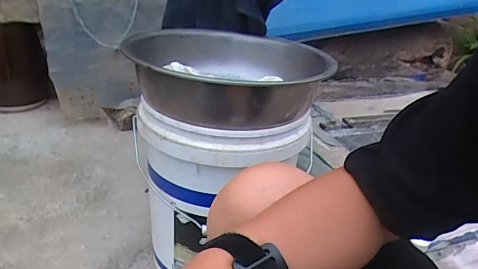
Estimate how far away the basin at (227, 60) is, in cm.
74.2
